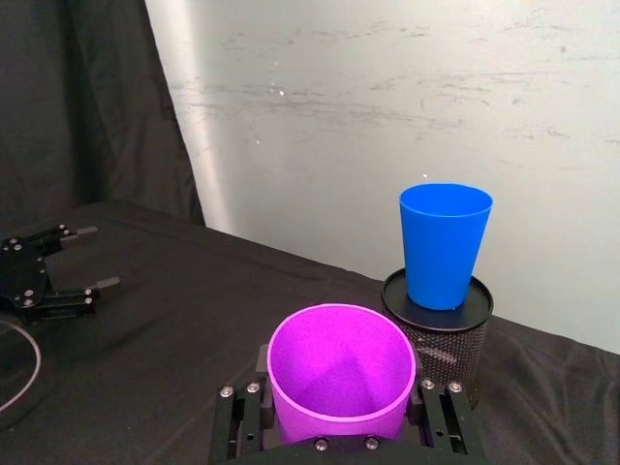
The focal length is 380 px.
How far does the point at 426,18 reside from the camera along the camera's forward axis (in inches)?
23.31

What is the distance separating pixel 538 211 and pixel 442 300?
443mm

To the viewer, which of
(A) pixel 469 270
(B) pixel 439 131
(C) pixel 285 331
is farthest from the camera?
(B) pixel 439 131

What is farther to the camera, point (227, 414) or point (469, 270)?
point (469, 270)

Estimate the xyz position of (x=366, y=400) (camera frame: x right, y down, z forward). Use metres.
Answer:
(0.025, 0.072, 0.164)

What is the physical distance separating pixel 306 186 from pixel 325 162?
8.3 centimetres

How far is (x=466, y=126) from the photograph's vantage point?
0.625 metres

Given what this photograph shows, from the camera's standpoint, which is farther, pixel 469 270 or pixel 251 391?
pixel 469 270

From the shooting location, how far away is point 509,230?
65.7cm

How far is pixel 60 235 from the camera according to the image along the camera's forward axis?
1.216ft

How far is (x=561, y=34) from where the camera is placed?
510mm

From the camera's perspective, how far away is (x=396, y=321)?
28.4cm

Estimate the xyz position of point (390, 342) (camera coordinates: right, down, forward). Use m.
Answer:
(0.032, 0.043, 0.150)

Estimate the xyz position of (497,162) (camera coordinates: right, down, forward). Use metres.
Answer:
(0.308, -0.116, 0.621)

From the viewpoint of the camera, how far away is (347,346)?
0.161 meters

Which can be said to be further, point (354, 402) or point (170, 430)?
point (170, 430)

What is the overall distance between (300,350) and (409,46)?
24.00 inches

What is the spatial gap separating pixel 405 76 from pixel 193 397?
1.904 ft

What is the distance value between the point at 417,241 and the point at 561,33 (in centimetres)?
45.4

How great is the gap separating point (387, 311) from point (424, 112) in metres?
0.469

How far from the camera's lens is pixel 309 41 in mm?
718

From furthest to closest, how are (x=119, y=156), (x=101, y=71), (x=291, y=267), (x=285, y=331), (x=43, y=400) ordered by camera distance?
(x=119, y=156) → (x=101, y=71) → (x=291, y=267) → (x=43, y=400) → (x=285, y=331)

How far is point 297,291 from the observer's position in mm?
477
